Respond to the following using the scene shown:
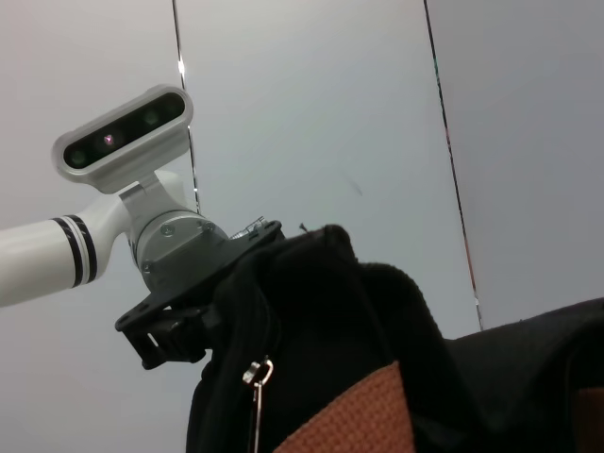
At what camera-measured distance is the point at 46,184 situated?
2.497 ft

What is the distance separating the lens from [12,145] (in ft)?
2.48

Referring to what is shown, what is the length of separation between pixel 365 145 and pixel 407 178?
3.38 inches

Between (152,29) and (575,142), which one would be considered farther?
(152,29)

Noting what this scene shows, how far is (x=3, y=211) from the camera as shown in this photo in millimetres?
739

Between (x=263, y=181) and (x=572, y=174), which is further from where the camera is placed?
(x=263, y=181)

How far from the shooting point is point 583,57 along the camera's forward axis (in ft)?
2.24

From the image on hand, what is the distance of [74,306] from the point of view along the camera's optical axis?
0.75 m

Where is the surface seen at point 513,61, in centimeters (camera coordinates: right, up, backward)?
(28.2, 22.8, -79.1)

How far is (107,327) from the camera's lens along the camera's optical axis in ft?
2.49

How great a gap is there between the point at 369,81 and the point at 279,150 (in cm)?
19.4

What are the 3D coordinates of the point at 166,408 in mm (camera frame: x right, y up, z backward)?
(-189, -240, -766)

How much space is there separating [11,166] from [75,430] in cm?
35.0

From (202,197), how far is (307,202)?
0.516 ft

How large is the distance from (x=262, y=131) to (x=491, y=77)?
0.34 meters

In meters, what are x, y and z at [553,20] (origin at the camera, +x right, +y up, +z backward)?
(0.306, 0.259, -0.720)

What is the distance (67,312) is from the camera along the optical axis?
747mm

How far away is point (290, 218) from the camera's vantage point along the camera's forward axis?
2.810 feet

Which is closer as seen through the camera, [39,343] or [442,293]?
[39,343]

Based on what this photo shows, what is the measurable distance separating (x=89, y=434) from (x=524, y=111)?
713 mm

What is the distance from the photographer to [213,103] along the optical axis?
852 millimetres
